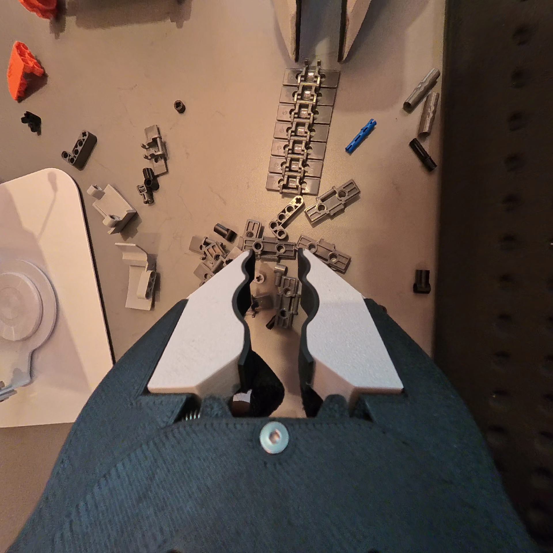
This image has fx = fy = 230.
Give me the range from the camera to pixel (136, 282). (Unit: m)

0.193 m

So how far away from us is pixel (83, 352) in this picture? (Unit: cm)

20.6 cm

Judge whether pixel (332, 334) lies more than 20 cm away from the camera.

no

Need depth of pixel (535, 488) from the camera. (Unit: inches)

5.1 in

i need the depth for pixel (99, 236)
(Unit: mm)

201 mm

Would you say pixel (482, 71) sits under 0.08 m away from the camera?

no

